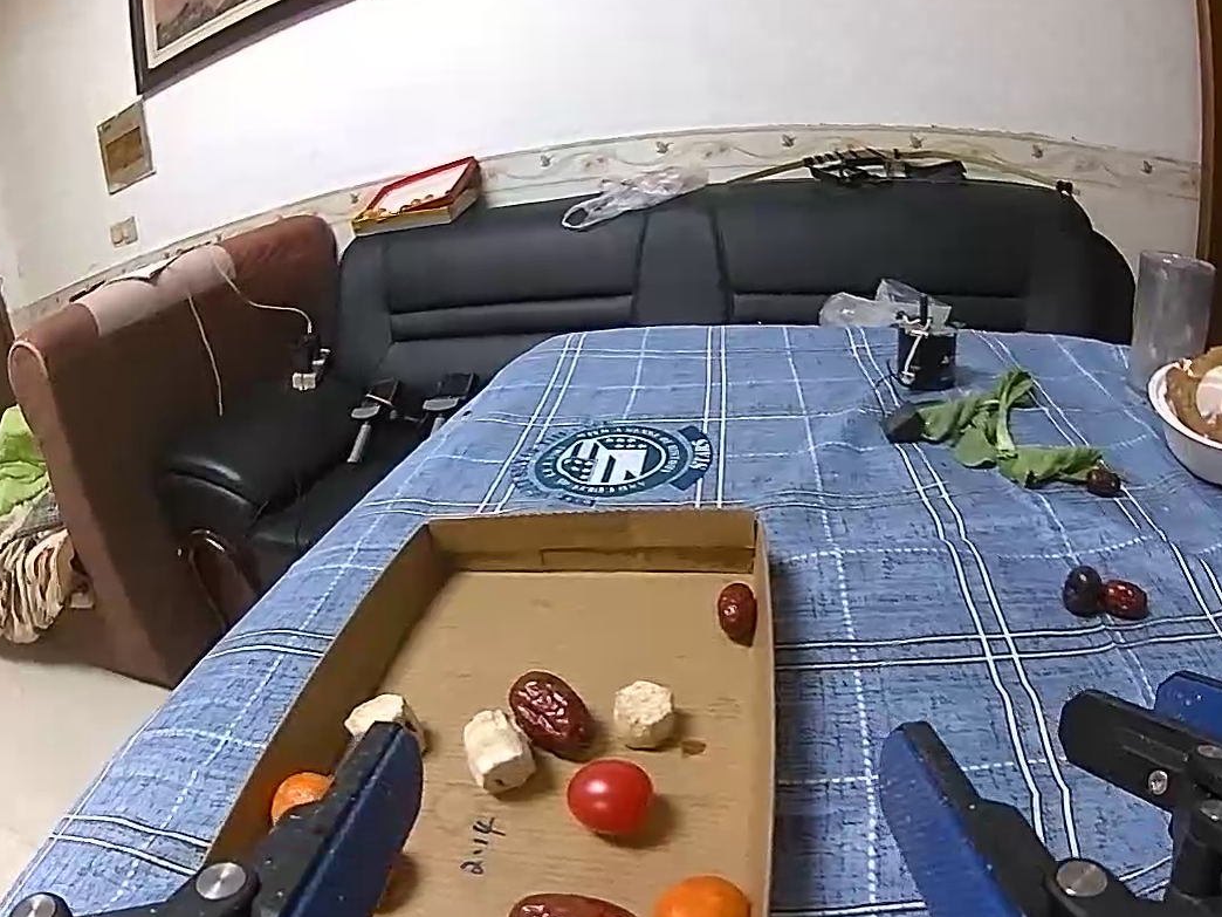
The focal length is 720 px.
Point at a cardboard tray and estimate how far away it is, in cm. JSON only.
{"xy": [606, 596], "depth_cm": 40.7}
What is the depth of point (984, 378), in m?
0.636
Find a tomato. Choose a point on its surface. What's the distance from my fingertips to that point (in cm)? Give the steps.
Where the fingertips would meet: at (650, 724), depth: about 13.1 cm
Tomato: at (606, 792), depth: about 25.8 cm
Ahead = object depth - fingertip depth = 25.8 - 13.1 = 12.7 cm
Right of the fingertips: about -1.7 cm
Down from the fingertips: about 6.1 cm
Total distance = sqrt(ahead^2 + right^2 + down^2) = sqrt(12.7^2 + (-1.7)^2 + 6.1^2) = 14.2 cm
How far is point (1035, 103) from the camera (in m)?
1.262
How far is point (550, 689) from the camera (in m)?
0.309
